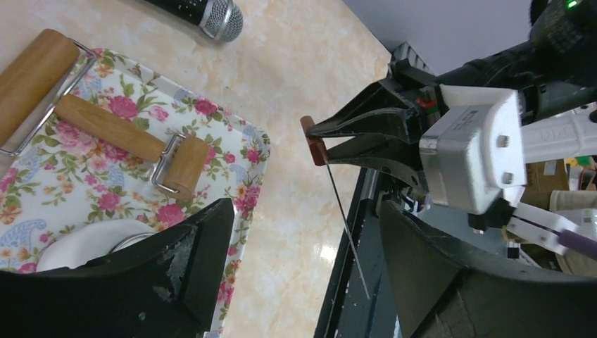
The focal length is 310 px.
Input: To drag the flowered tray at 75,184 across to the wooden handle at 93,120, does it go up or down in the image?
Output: up
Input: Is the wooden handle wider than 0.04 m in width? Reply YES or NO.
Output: NO
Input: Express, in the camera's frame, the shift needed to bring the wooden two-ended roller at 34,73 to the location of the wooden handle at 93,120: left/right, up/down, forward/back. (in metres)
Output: right 0.037 m, then down 0.035 m, then forward 0.017 m
